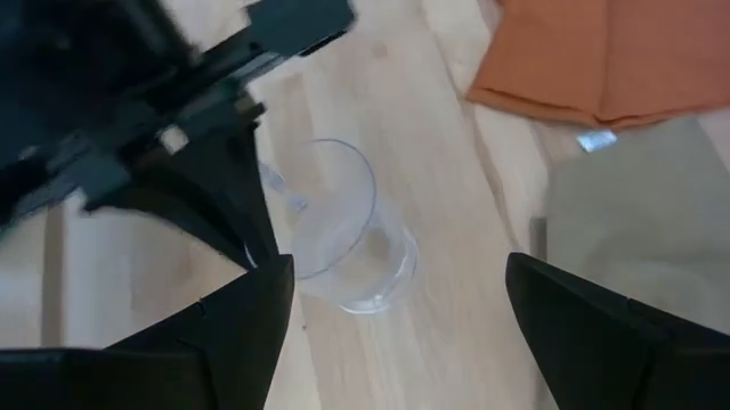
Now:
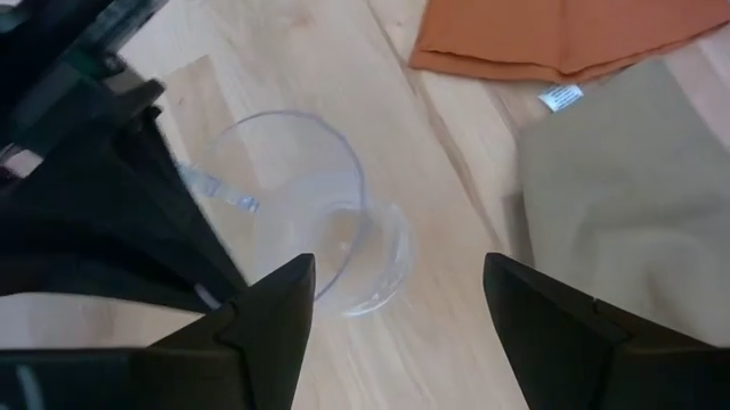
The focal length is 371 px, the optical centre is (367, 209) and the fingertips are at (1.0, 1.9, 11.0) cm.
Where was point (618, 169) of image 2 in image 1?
[640, 209]
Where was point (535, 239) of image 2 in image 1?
[551, 257]
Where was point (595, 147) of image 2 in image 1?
[621, 187]
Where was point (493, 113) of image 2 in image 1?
[532, 146]
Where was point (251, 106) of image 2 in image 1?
[328, 120]
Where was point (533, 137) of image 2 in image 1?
[564, 171]
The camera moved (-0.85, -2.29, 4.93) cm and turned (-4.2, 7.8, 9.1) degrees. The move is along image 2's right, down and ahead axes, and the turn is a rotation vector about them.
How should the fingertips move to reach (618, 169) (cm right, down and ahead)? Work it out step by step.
Same point in image 1: (640, 209)
Lens distortion: small
Without the rotation = (640, 209) rotated by (4.2, -7.8, -9.1) degrees = (565, 147)
Disparity in x = 565 - 618 = -53 px
Pixels from centre = 565 - 367 = 198 px
Depth = (focal length · move right - pixels from centre · move ahead) / disparity = (371 · (-0.85) - 198 · 4.93) / (-53) = (-315.35 - 976.14) / (-53) = -1291.49 / (-53) = 24.4 cm
Right of the camera ≈ 16.8 cm
Down from the camera ≈ -2.7 cm
From the fingertips = (right, down, depth) - fingertips = (16.8, -2.7, 24.4) - (1.0, 1.9, 11.0) = (15.8, -4.6, 13.4) cm
Between the fingers? no
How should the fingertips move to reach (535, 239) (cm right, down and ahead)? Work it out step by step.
Same point in image 1: (551, 257)
Lens distortion: small
Without the rotation = (551, 257) rotated by (4.2, -7.8, -9.1) degrees = (494, 204)
Disparity in x = 494 - 535 = -41 px
Pixels from centre = 494 - 367 = 127 px
Depth = (focal length · move right - pixels from centre · move ahead) / disparity = (371 · (-0.85) - 127 · 4.93) / (-41) = (-315.35 - 626.11) / (-41) = -941.46 / (-41) = 23.0 cm
Right of the camera = (x - centre x) · depth / focal length = (535 - 367) · 23.0 / 371 = 10.4 cm
Down from the camera = (y - centre y) · depth / focal length = (239 - 209) · 23.0 / 371 = 1.9 cm
From the fingertips = (right, down, depth) - fingertips = (10.4, 1.9, 23.0) - (1.0, 1.9, 11.0) = (9.4, 0.0, 12.0) cm
Between the fingers? no
